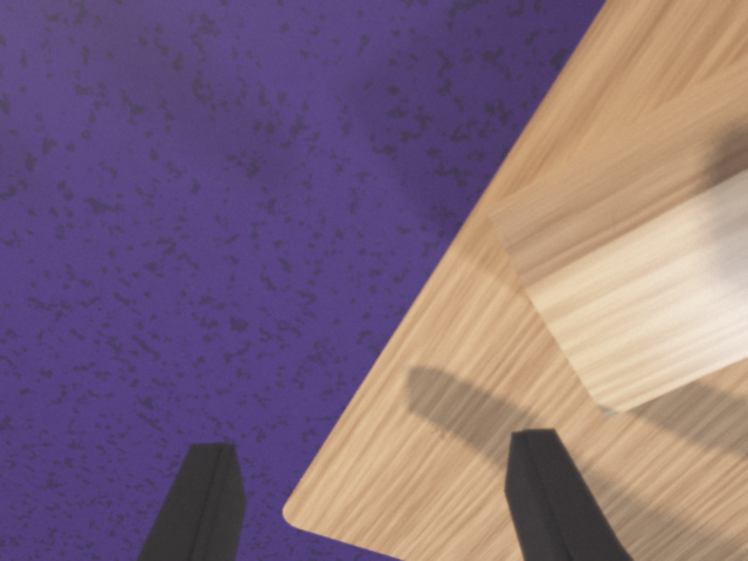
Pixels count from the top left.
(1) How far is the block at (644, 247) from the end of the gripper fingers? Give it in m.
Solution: 0.057
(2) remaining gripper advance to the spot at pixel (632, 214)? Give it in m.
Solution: 0.017
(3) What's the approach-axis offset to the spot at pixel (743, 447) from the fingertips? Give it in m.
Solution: 0.047
